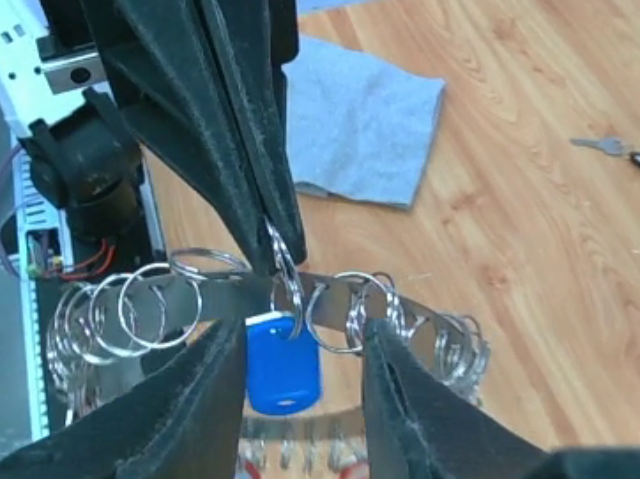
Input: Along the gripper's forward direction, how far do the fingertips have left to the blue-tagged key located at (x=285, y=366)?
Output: 0.008 m
